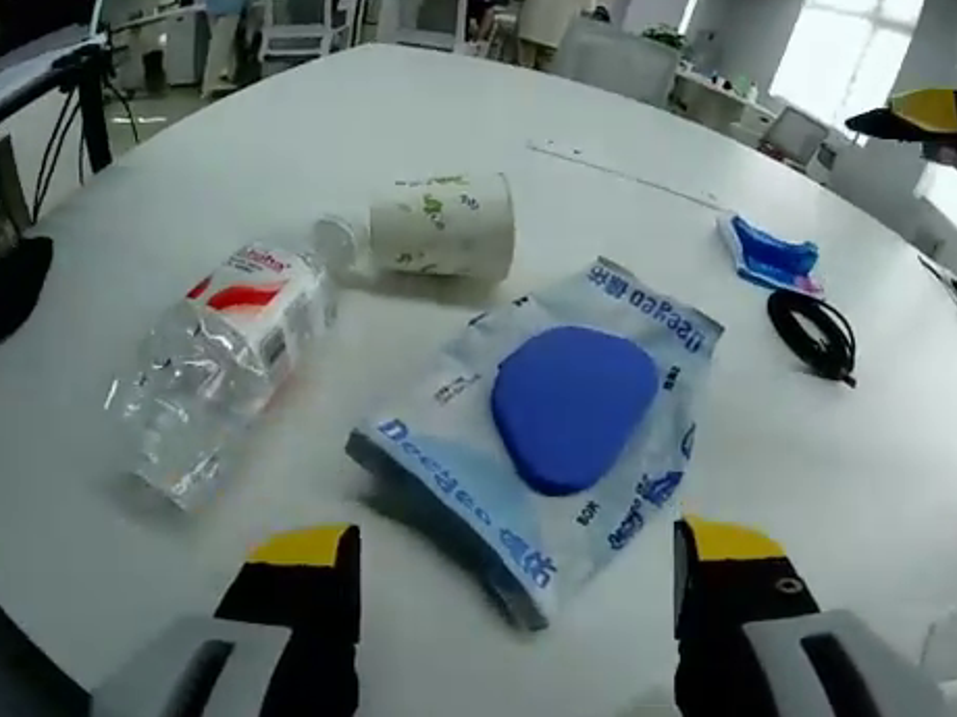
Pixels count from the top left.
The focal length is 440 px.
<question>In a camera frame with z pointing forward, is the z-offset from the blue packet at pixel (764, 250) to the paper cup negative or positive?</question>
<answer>negative</answer>
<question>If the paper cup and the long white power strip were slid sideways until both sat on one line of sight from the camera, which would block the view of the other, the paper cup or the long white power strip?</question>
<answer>the paper cup</answer>
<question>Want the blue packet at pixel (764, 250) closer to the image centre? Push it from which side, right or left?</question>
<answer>right</answer>
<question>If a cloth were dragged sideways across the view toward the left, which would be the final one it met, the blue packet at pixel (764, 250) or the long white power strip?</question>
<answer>the long white power strip</answer>
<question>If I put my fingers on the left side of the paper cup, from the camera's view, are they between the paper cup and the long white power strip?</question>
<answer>no</answer>
